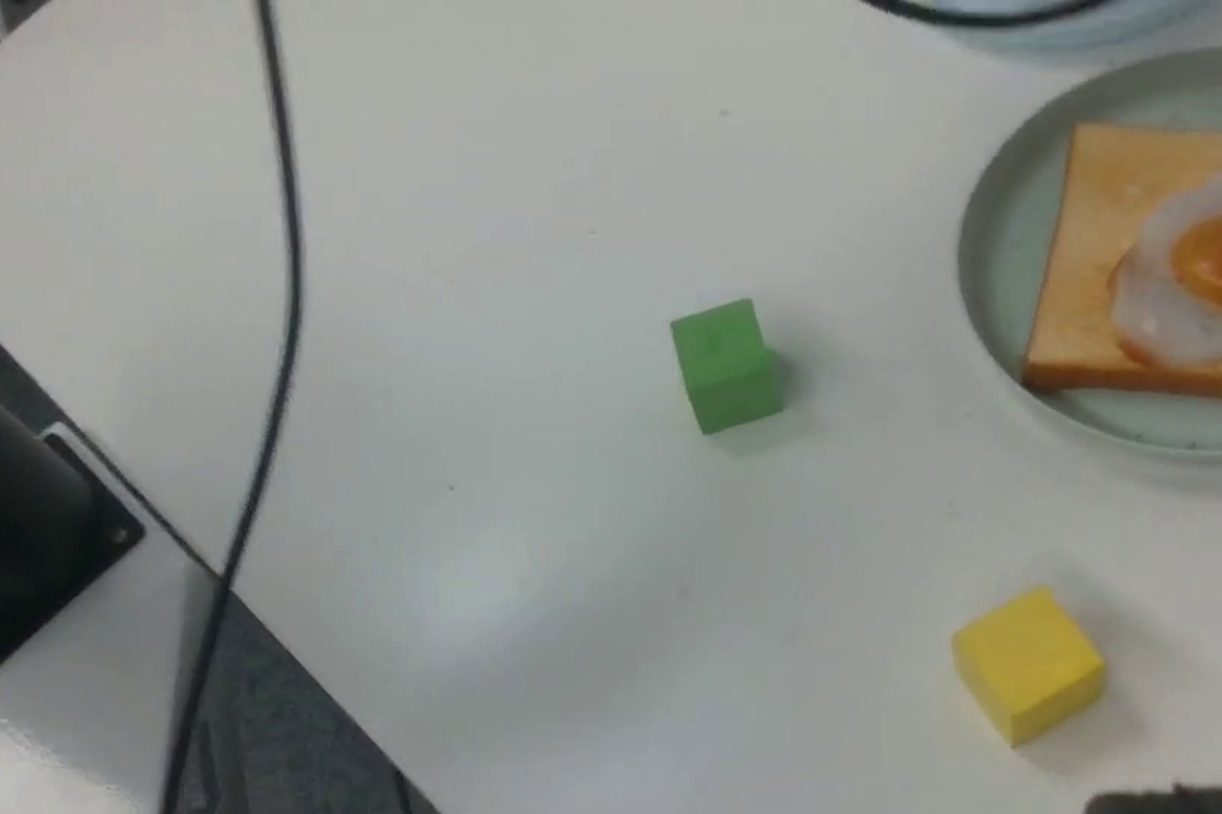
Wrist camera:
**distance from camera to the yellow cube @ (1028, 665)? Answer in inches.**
17.7

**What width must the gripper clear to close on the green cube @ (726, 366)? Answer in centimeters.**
3.7

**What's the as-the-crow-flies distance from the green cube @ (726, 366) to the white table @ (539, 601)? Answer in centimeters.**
12.0

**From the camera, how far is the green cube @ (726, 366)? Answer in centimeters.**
52.9

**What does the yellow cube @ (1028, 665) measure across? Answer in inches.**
1.7

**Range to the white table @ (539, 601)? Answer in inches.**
21.7

